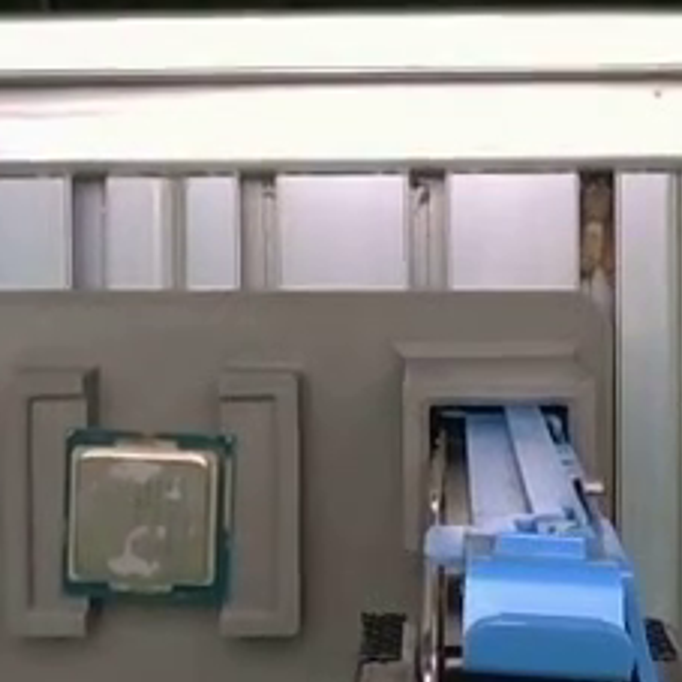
### Can you tell how far the grey tray is from the camera? [inches] Round it.
~11 inches

### For this image, determine the depth of the disk. [inches] Round it.
~7 inches

### From the grey tray at (x=337, y=341), how far is the processor at (x=145, y=521)? [inches] Round it.
~2 inches

